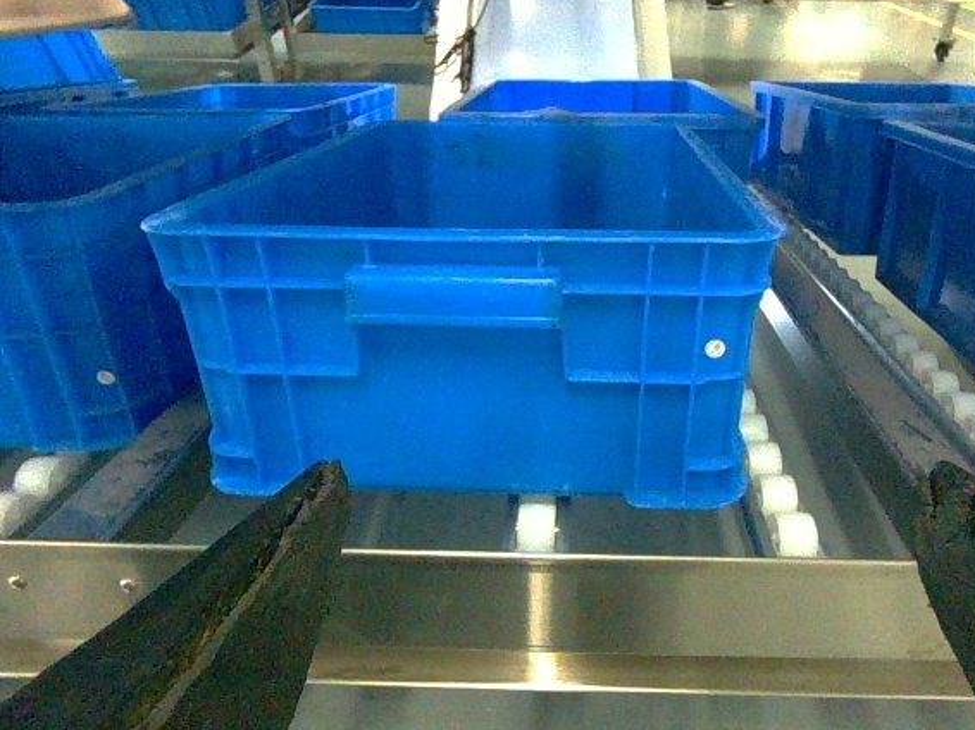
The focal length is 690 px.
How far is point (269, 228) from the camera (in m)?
0.332
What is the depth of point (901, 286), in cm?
70.8
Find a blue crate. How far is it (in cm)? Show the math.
Pixel: (407, 321)
Edges: (181, 300), (754, 318)
Apparent size = √((754 - 181)² + (318 - 300)²) = 573 px
Actual size ≈ 29.2 cm
Depth = focal length · actual size / apparent size = 690 · 29.2 / 573 = 35.2 cm
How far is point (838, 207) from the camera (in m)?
0.834
